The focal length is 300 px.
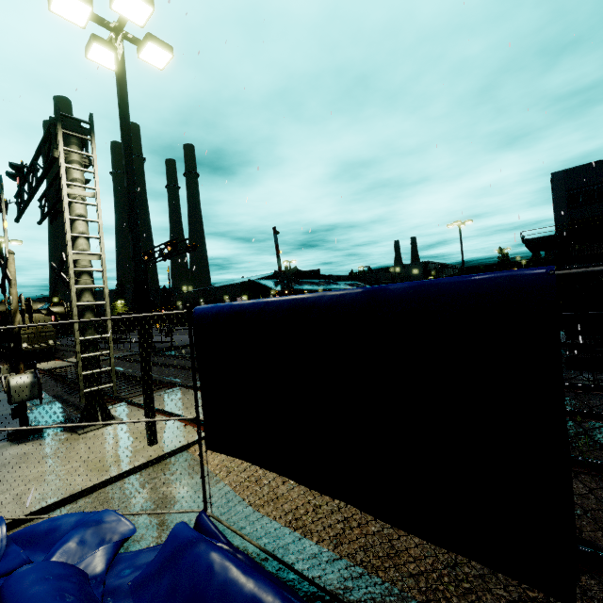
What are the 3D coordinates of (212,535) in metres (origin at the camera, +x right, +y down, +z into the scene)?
(-1.14, 3.00, 3.86)

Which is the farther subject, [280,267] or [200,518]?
[280,267]

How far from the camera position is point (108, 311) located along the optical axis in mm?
8727

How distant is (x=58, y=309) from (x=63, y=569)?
20.5 feet

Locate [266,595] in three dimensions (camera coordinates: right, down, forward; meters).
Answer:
(-0.33, 2.78, 2.85)

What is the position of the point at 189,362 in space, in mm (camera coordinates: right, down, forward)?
(-7221, 3930, 19500)

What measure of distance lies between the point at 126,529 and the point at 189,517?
85cm

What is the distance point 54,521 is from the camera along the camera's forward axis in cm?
445

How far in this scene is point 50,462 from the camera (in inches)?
260

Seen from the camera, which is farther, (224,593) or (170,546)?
(170,546)

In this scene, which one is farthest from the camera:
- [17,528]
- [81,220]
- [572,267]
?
[572,267]

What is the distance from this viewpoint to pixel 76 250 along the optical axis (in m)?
8.56

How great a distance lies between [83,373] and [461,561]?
360 inches

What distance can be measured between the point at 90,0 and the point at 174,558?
10.3 m

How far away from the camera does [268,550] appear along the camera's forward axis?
3.87 m

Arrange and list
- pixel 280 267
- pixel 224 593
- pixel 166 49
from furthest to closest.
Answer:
pixel 280 267, pixel 166 49, pixel 224 593

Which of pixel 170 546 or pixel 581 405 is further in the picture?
pixel 581 405

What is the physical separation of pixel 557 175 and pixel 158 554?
45250 mm

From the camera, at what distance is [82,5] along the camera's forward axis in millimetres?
6391

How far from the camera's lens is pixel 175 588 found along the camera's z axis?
10.3 ft

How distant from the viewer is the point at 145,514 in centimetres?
479

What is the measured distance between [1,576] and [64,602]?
1.88 meters

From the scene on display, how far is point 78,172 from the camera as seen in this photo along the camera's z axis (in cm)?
868
